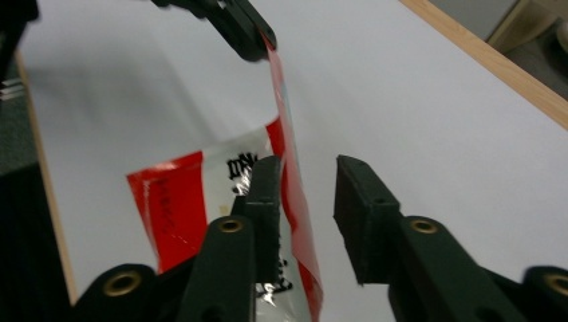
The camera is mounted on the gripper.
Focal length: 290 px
what depth is pixel x=109, y=205 at
Give it in millimetres. Answer in JSON. Answer: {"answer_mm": 235}
what depth is pixel x=519, y=216 at
Give it in millimetres. Answer in JSON. Answer: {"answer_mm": 266}
what depth is pixel x=346, y=120 at
Give it in millimetres. Answer in JSON. Answer: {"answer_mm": 309}
